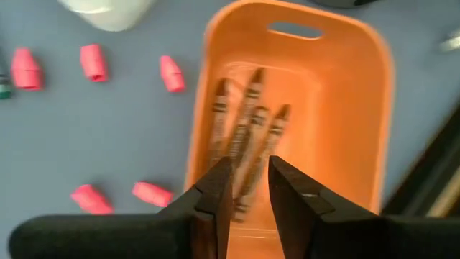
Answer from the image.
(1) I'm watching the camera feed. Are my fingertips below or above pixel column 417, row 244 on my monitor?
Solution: In the photo, the fingertips are above pixel column 417, row 244.
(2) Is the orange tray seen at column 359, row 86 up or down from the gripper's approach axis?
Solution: Go up.
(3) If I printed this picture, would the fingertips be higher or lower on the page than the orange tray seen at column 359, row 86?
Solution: The fingertips are lower in the picture.
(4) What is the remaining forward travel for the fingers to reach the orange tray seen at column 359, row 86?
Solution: Estimated 4.8 centimetres.
